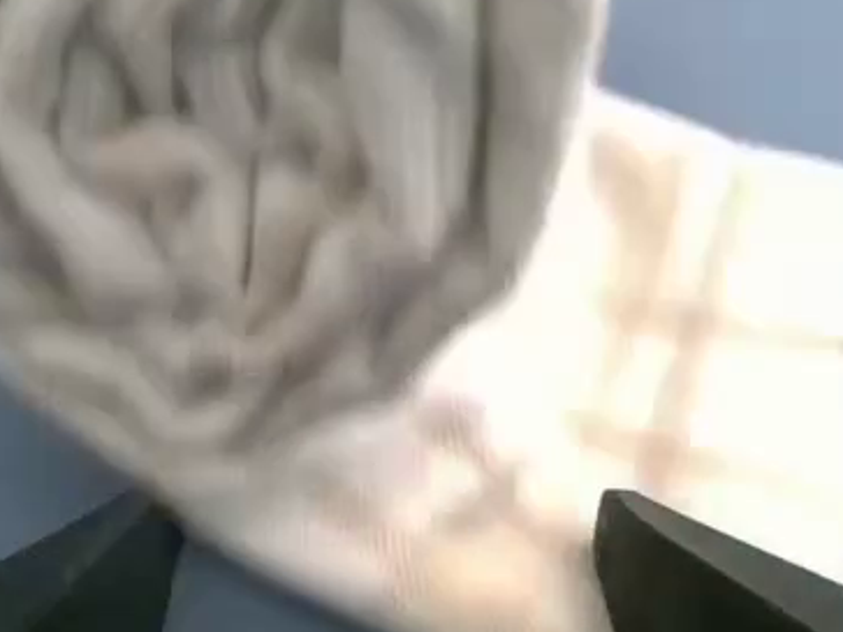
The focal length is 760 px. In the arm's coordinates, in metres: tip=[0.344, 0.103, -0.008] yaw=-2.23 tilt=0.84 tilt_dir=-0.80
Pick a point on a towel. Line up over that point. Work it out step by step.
Towel: pixel (647, 311)
Where the gripper would land: (387, 525)
Offset right in the picture ≈ 0.045 m
Offset up in the picture ≈ 0.038 m
Picture right, in the arm's axes = (cos(yaw), sin(yaw)) = (cos(-2.23), sin(-2.23)) = (-0.612, -0.790)
Picture up, in the arm's axes = (-sin(yaw), cos(yaw)) = (0.790, -0.612)
Move = offset right × picture right + offset up × picture up = 0.045 × (-0.612, -0.790) + 0.038 × (0.790, -0.612) = (0.002, -0.059) m
New position = tip + move = (0.344, 0.103) + (0.002, -0.059) = (0.346, 0.044) m
Length of the move = √(0.002² + (-0.059)²) = 0.059 m
Lined up already (within 0.02 m)? 0.059 ≥ 0.02, so no
